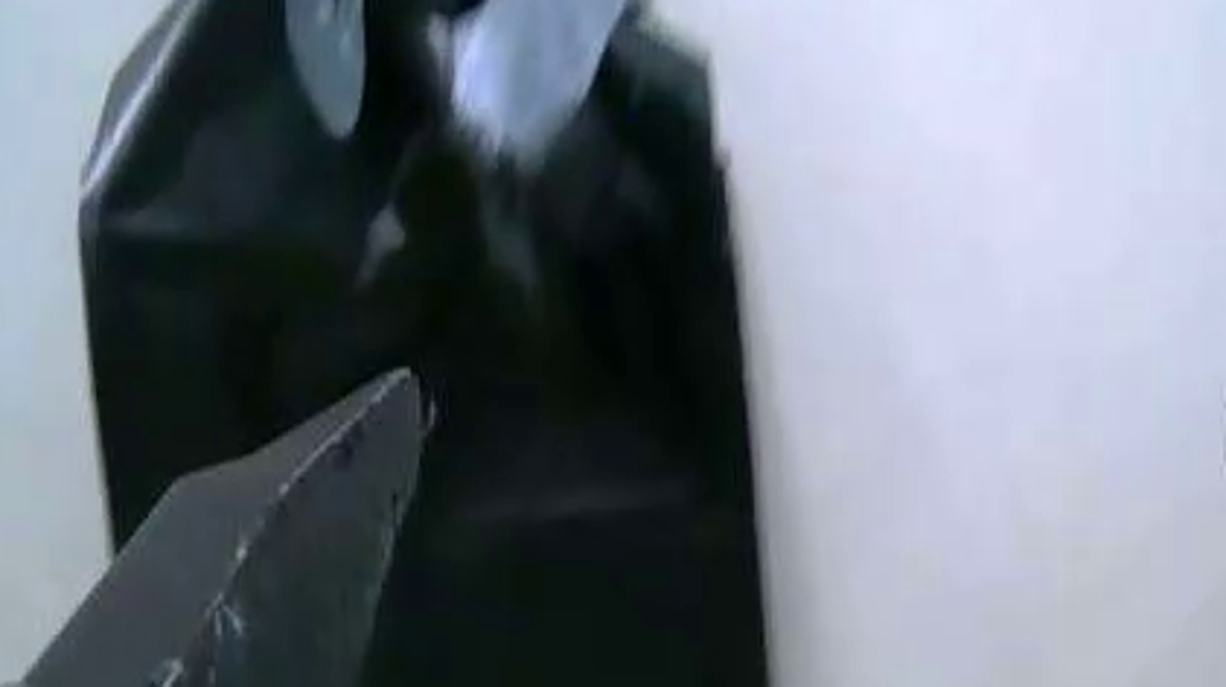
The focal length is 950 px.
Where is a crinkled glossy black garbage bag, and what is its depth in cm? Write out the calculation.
Pixel: (566, 656)
Endpoints: (87, 288), (729, 238)
Apparent size = √((729 − 87)² + (288 − 238)²) = 644 px
Actual size ≈ 31.4 cm
Distance = focal length × actual size / apparent size = 950 × 31.4 / 644 = 46.3 cm
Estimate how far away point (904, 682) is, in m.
0.521
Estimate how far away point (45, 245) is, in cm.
51.1
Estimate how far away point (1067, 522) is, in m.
0.496
